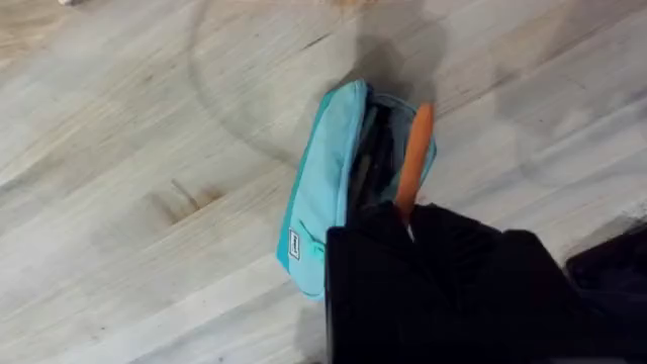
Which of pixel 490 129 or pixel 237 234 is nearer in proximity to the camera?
pixel 490 129

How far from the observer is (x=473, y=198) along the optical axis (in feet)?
1.41

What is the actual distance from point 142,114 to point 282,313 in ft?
0.97

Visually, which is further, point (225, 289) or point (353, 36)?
point (225, 289)

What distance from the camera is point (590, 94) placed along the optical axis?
15.39 inches

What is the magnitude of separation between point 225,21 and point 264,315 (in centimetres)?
35.5

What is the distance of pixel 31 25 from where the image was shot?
1.183 ft

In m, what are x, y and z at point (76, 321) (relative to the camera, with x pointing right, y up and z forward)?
(-0.321, -0.178, 0.483)

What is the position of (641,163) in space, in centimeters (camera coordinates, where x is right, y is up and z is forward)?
(36.5, 2.5, 41.8)

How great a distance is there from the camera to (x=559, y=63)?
0.38 m

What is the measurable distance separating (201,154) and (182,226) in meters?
0.10

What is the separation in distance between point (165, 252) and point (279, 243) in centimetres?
14.6

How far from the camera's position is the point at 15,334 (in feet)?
1.60

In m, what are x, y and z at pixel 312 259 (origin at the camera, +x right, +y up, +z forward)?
(-0.008, -0.073, 0.365)

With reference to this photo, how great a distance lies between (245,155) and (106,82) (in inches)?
6.21

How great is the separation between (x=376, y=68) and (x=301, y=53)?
78 millimetres

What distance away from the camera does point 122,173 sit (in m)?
0.41

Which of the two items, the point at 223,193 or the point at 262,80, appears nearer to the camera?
the point at 262,80

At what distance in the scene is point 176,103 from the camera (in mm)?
388

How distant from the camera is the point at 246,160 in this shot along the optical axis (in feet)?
1.35

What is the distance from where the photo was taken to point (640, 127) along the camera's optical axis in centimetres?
40.4
